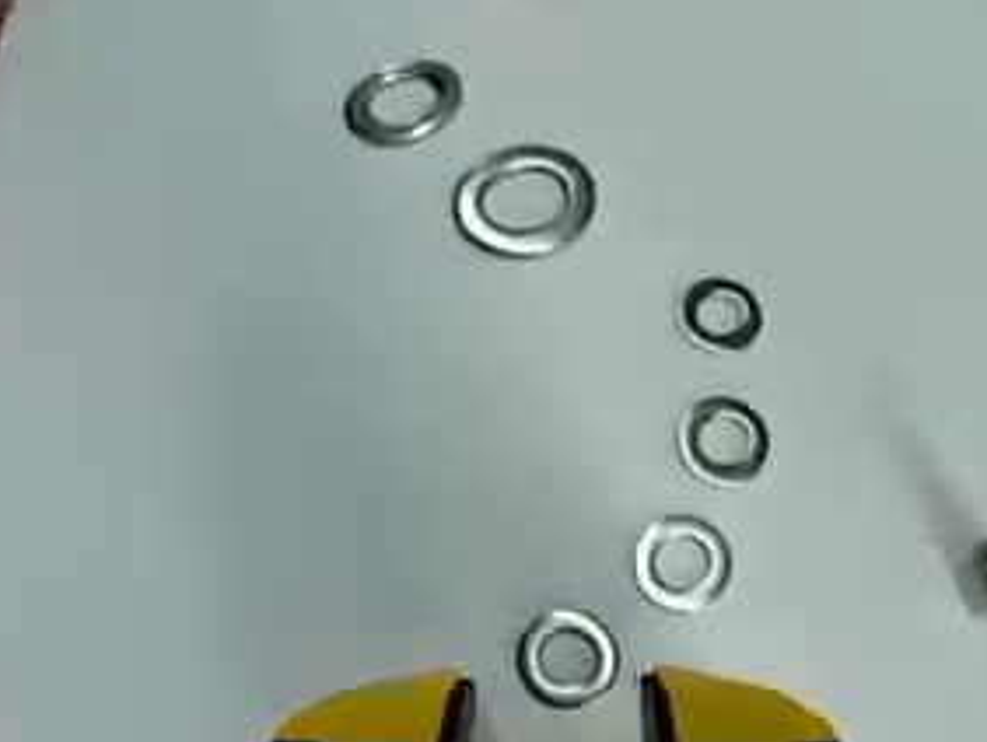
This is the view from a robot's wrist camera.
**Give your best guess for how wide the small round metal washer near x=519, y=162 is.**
3.6 cm

